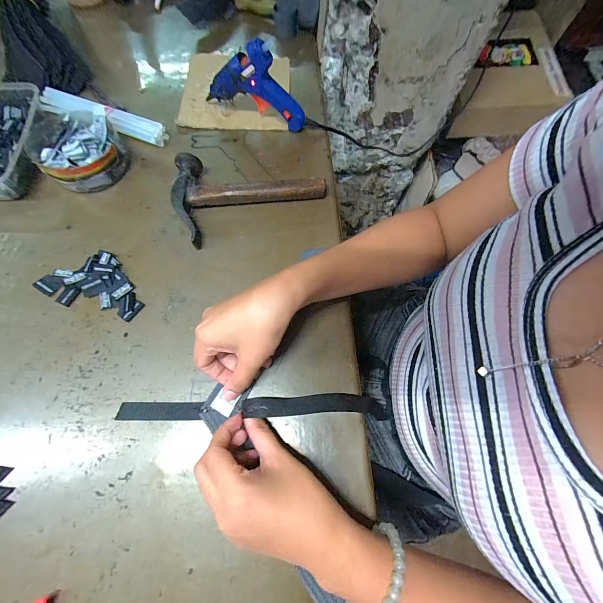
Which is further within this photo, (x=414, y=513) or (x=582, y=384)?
(x=414, y=513)

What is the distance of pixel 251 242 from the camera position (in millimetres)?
345

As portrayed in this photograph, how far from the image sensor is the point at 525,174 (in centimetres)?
22.3

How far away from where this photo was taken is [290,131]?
41.0 cm

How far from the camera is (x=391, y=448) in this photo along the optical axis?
0.381 m

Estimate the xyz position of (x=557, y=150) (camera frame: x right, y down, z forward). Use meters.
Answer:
(0.179, -0.106, 0.201)

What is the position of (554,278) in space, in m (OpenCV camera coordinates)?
(0.143, -0.013, 0.162)

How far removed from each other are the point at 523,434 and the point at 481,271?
106 mm

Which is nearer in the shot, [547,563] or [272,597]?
[547,563]

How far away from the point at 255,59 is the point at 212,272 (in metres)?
0.258

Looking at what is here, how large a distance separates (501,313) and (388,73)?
15.47 inches

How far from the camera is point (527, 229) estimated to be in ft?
0.605

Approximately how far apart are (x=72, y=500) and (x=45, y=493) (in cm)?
2.5

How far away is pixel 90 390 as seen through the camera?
11.04 inches

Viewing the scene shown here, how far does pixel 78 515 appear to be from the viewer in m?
0.245

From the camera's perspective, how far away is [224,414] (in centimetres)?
27.3

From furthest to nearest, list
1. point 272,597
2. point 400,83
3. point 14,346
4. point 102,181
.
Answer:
point 400,83 > point 102,181 > point 14,346 > point 272,597

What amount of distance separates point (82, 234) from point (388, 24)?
450mm

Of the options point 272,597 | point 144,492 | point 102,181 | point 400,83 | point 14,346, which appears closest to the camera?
point 272,597

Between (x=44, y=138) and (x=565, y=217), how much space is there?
0.536m

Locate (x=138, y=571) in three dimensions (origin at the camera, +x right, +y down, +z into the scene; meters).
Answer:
(-0.132, 0.219, 0.234)

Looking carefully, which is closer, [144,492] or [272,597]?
[272,597]

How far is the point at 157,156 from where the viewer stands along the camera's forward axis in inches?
15.42
